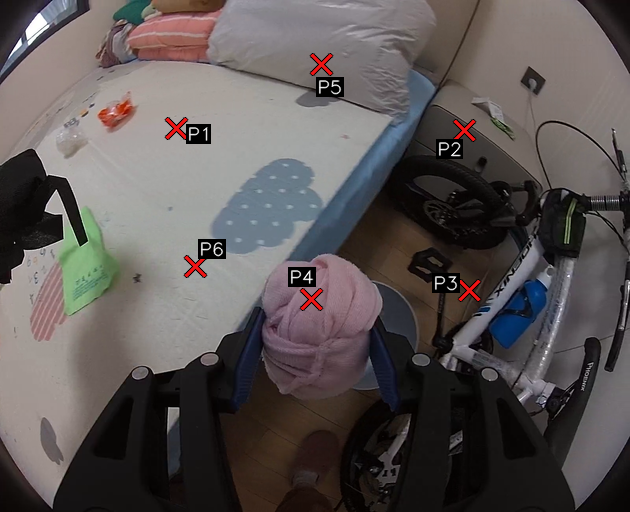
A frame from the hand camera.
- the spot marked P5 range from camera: 347 mm.
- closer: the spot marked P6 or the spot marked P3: The spot marked P6.
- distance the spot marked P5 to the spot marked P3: 892 mm.
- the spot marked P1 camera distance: 343 mm.
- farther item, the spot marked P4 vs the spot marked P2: The spot marked P2.
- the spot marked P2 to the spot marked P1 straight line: 701 mm.
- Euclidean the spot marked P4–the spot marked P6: 195 mm.
